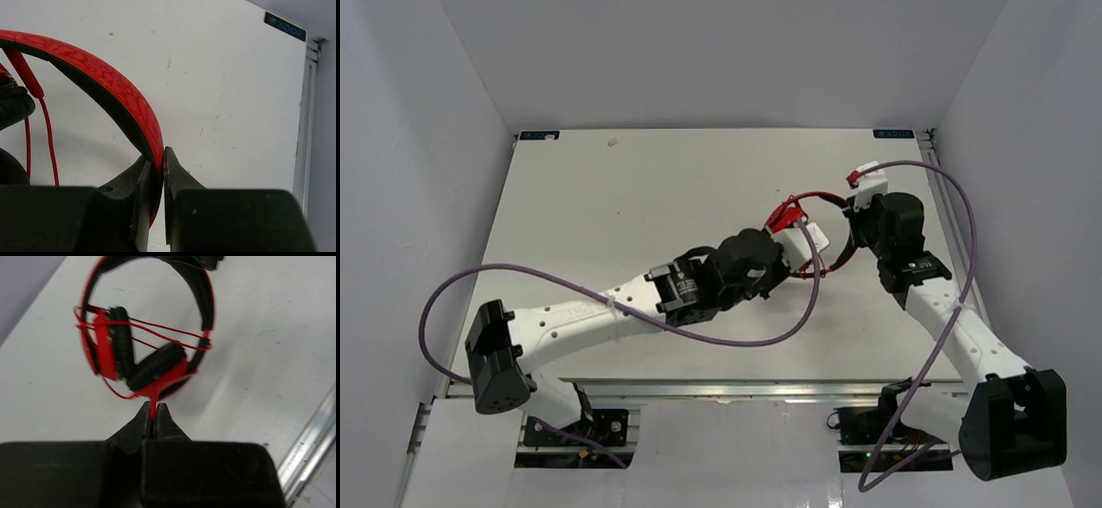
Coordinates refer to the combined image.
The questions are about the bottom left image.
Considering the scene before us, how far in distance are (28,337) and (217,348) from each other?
475 millimetres

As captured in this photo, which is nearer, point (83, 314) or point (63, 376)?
point (83, 314)

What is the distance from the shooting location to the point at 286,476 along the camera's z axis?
0.313 metres

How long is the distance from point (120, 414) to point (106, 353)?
0.196 m

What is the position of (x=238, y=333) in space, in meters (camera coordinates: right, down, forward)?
(0.139, -0.094, 0.381)

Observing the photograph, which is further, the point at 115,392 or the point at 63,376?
the point at 63,376

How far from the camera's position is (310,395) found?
32.8 centimetres

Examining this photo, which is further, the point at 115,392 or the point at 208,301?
the point at 115,392

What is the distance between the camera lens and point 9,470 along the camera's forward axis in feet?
0.105

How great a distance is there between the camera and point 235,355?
1.227ft

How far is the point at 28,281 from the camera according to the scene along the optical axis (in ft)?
1.782

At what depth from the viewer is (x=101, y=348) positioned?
24.3 centimetres

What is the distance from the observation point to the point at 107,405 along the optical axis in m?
0.424

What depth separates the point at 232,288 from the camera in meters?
0.404

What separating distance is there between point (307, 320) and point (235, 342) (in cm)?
12.4

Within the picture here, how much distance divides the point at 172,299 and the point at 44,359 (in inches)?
13.37

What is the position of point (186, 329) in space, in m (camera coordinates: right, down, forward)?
(0.045, -0.110, 0.412)
